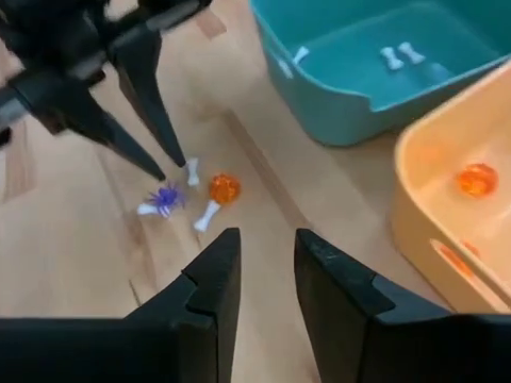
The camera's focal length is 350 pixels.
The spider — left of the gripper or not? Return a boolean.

true

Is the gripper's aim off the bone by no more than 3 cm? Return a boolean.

false

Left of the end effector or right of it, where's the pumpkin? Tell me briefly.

Right, no doubt.

